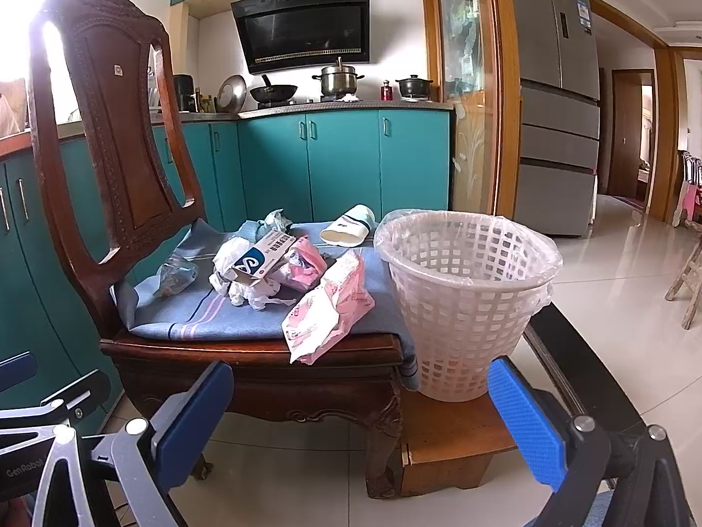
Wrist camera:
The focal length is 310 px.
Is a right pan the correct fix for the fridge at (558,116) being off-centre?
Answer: yes
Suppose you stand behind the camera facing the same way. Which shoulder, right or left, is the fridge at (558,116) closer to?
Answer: right
